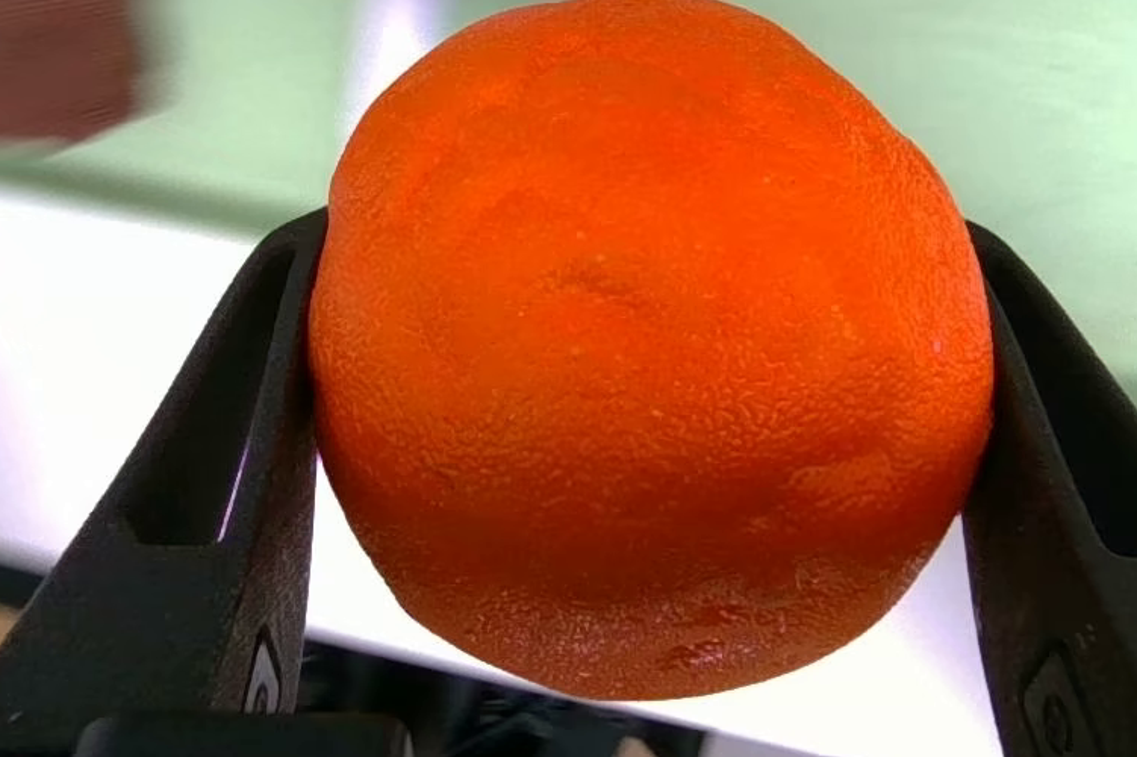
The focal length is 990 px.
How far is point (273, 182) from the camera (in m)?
0.246
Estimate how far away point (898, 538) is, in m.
0.088
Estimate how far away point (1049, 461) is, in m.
0.085
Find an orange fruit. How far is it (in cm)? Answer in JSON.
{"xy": [653, 332], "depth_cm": 8.2}
